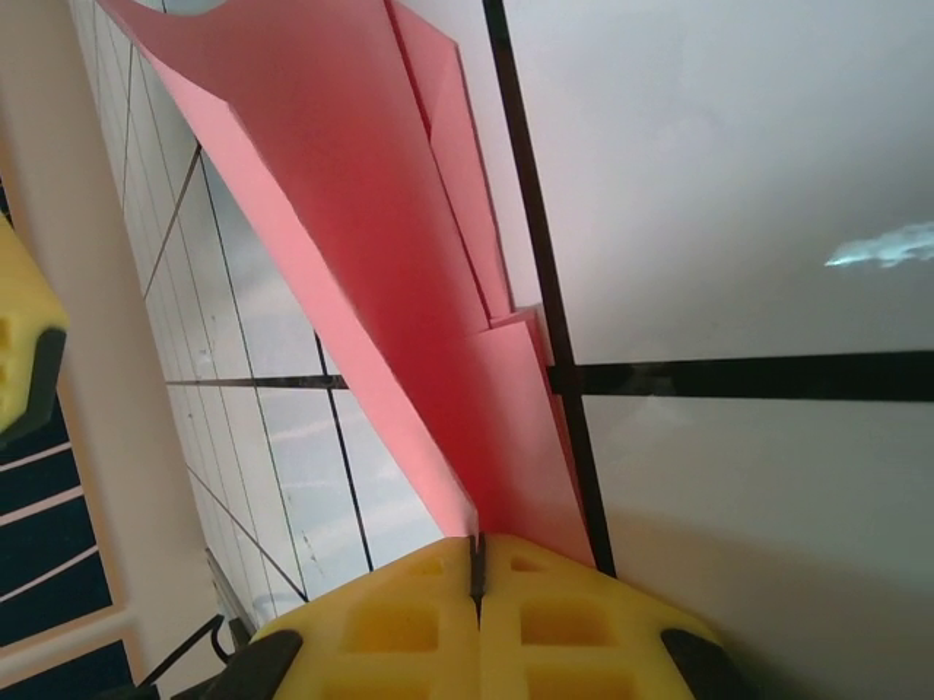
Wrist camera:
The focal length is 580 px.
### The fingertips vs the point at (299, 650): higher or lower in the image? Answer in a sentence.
The fingertips are higher in the image.

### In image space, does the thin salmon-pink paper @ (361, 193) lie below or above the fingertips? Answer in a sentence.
The thin salmon-pink paper @ (361, 193) appears above the fingertips in the picture.

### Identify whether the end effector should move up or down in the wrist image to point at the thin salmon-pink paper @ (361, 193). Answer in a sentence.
The gripper, to aim squarely at the thin salmon-pink paper @ (361, 193), must move in the image up.

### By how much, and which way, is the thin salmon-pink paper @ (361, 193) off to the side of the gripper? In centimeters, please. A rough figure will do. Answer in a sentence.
The lateral move that lines the hand up with the thin salmon-pink paper @ (361, 193) is 2 cm left.

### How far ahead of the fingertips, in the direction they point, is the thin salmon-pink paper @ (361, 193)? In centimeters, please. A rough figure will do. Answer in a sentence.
The forward distance from the fingertips along the approach axis to the thin salmon-pink paper @ (361, 193) is 2 cm.

